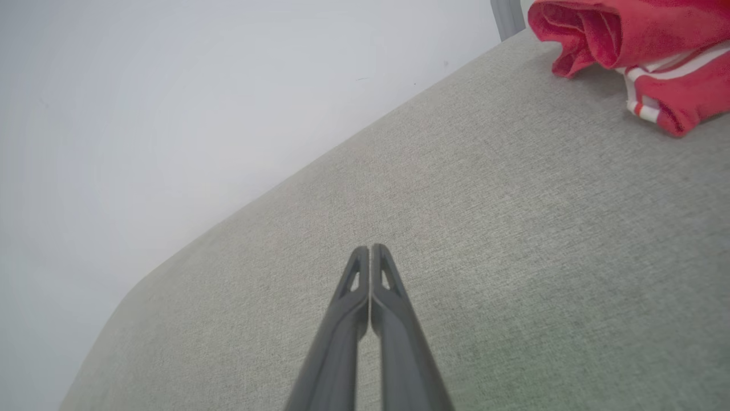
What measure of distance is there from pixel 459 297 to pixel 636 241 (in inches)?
3.61

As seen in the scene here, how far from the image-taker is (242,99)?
543mm

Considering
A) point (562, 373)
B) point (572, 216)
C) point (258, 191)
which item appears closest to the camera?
point (562, 373)

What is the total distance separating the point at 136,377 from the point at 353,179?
0.367 metres

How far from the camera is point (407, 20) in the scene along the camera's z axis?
1.593ft

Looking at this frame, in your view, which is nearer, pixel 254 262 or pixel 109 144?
pixel 254 262

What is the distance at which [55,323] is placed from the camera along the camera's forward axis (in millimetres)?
790

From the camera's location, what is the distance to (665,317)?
0.365ft

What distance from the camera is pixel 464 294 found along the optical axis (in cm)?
16.5

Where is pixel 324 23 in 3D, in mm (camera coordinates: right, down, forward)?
(-68, -319, 481)

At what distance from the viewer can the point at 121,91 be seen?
0.513 meters

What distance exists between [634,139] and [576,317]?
116 mm

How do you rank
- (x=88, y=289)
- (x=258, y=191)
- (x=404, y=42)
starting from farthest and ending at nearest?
1. (x=88, y=289)
2. (x=258, y=191)
3. (x=404, y=42)

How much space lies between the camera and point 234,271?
338 mm

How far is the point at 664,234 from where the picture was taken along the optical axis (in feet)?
0.414

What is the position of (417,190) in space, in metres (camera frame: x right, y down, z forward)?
(0.045, -0.013, 0.238)

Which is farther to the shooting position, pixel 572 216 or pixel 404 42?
pixel 404 42

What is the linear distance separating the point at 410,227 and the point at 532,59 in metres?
0.221

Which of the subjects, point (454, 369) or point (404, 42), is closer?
point (454, 369)

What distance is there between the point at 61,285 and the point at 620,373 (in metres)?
1.261

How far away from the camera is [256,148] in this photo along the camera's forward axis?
60.5 cm

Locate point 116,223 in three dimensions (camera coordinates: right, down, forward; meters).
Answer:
(-0.634, 0.044, 0.696)

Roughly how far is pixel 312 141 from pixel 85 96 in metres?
0.440
